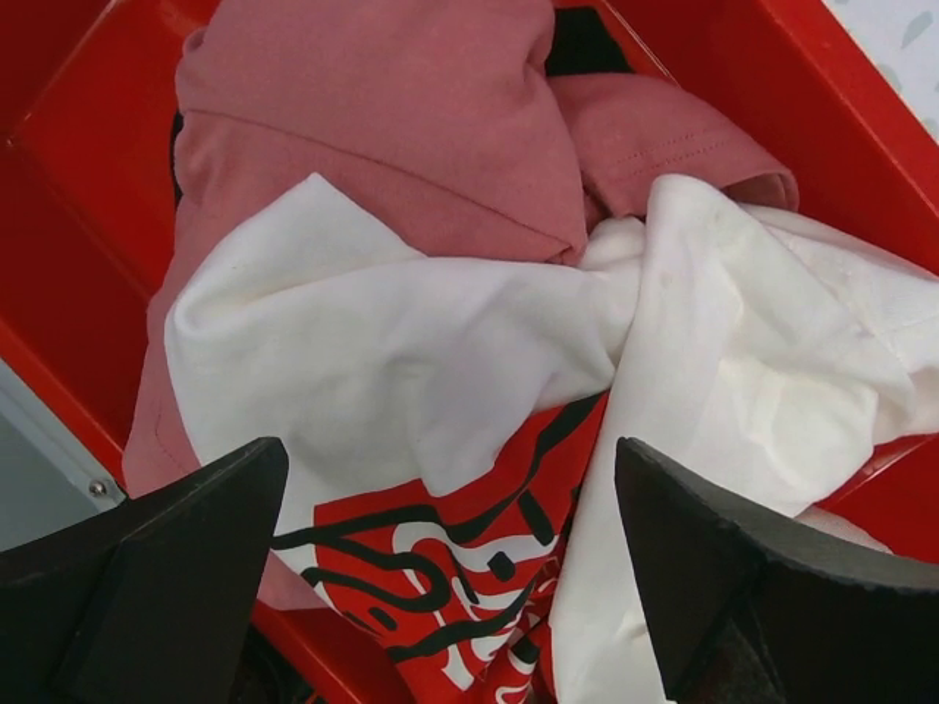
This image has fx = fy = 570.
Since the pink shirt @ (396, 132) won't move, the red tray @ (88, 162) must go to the right in the image to meet it.
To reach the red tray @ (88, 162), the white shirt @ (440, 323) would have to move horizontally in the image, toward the left.
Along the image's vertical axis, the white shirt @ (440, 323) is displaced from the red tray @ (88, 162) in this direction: down.
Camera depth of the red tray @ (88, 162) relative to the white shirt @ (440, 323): farther.
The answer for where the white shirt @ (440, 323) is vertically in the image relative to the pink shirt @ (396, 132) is down.
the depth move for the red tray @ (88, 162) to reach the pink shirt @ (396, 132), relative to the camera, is closer
